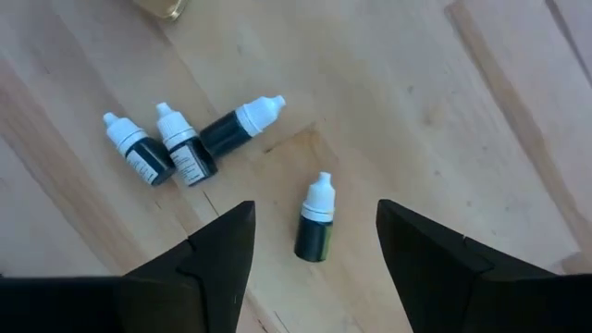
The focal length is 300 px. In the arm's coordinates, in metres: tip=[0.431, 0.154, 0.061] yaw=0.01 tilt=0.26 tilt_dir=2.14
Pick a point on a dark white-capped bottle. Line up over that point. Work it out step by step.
Dark white-capped bottle: pixel (314, 222)
Going straight down, the gripper lands at: (328, 185)
Gap right in the picture: about -0.007 m
Gap up in the picture: about -0.020 m
Picture right, in the arm's axes = (cos(yaw), sin(yaw)) = (cos(0.01), sin(0.01)) = (1.000, 0.010)
Picture up, in the arm's axes = (-sin(yaw), cos(yaw)) = (-0.010, 1.000)
Move = gap right * picture right + gap up * picture up = -0.007 * (1.000, 0.010) + (-0.020) * (-0.010, 1.000) = (-0.007, -0.020) m
New position = tip + move = (0.431, 0.154) + (-0.007, -0.020) = (0.424, 0.134) m
Distance to move = sqrt((-0.007)^2 + (-0.020)^2) = 0.021 m
Lined up before moving (within 0.02 m)? 0.021 >= 0.02, so no
